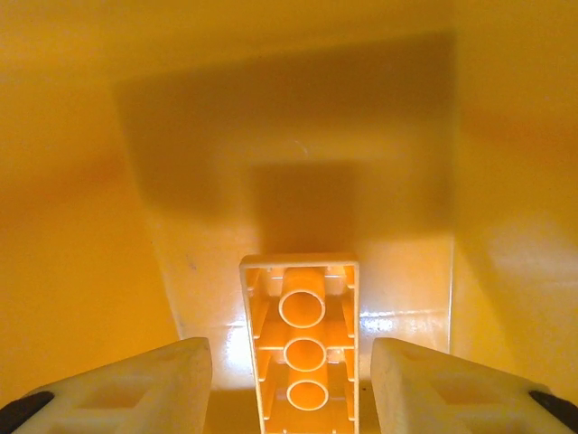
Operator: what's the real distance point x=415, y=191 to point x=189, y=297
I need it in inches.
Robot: 3.4
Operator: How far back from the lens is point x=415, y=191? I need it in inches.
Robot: 4.3
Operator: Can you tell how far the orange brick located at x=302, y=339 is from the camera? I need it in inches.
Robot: 4.1
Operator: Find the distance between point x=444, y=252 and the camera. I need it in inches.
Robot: 4.5
